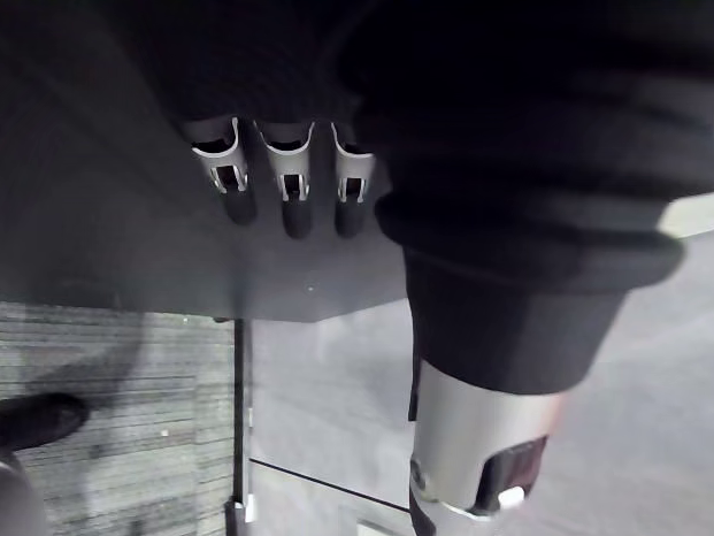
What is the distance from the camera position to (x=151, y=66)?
73 mm

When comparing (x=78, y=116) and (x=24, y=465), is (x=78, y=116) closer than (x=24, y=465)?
Yes

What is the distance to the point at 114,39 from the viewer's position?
0.091 m

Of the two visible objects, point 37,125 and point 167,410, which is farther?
point 167,410

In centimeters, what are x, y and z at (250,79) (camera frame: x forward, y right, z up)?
(7.7, -2.3, 4.0)

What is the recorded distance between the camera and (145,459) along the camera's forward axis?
56.9 cm

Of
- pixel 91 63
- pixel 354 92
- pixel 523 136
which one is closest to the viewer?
pixel 523 136

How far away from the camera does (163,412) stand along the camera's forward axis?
0.601 m

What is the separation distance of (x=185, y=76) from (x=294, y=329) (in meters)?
0.590

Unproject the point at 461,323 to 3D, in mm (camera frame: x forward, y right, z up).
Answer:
(71, 22, -12)

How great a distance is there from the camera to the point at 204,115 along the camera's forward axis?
8.9 centimetres

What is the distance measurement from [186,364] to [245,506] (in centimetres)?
29.5

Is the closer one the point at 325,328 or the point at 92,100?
the point at 92,100

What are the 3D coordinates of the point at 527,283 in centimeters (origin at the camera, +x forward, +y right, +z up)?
(5.5, 2.7, -0.3)

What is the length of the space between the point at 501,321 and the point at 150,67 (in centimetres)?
8.7

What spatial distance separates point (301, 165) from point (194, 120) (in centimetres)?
5.2

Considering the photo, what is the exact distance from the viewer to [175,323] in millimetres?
645

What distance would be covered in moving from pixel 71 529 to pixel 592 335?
2.357ft

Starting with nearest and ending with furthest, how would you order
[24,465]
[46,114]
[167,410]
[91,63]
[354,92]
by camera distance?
[354,92] < [91,63] < [46,114] < [24,465] < [167,410]

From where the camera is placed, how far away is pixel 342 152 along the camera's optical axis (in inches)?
5.28

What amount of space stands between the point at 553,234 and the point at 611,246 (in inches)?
0.42

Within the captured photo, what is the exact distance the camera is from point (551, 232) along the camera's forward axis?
50 millimetres

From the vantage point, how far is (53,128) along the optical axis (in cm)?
12.9
